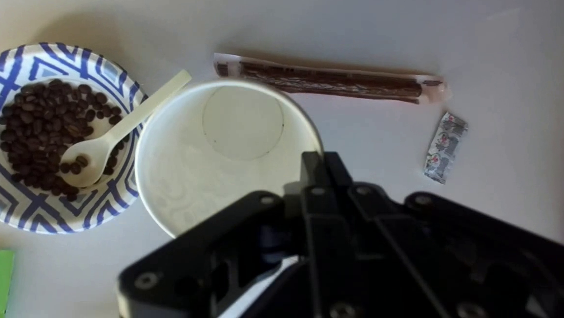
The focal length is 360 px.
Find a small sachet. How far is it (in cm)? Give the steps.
Position in the image: (445, 148)
Edge pixels: (430, 178), (457, 116)
Size in the image = √((457 - 430)² + (178 - 116)²) = 68 px
True size ≈ 7.5 cm
Depth = focal length × true size / size in the image = 360 × 7.5 / 68 = 39.7 cm
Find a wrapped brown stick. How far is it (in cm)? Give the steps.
Position in the image: (329, 82)
Edge pixels: (328, 95), (331, 68)
Size in the image = √((331 - 328)² + (95 - 68)²) = 27 px
True size ≈ 2.8 cm
Depth = focal length × true size / size in the image = 360 × 2.8 / 27 = 37.3 cm
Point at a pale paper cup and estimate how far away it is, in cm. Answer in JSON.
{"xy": [242, 122], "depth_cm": 22.8}
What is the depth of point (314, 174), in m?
0.144
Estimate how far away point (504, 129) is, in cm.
41.4
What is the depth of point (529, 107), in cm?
41.9
